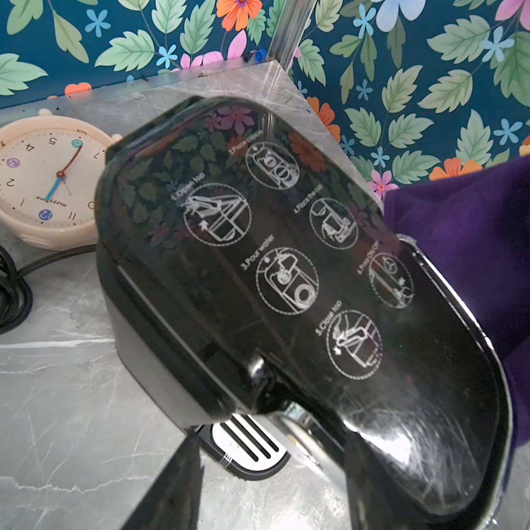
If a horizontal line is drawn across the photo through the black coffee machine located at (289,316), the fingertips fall below it.
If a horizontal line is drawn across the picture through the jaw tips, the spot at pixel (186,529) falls below it.
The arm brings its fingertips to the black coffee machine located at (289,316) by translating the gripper 0.3 cm to the right, 2.7 cm up and 2.6 cm forward.
